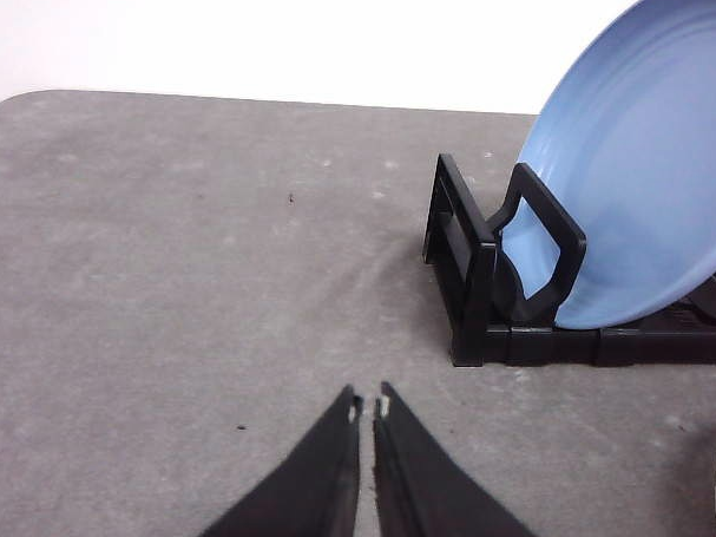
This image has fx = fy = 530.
- viewer distance to the spot at pixel 650,216: 28.7 centimetres
- lens-to-spot at pixel 181,47 distance: 66.4 centimetres
- nearer to lens (the spot at pixel 481,354 / the spot at pixel 14,262): the spot at pixel 481,354
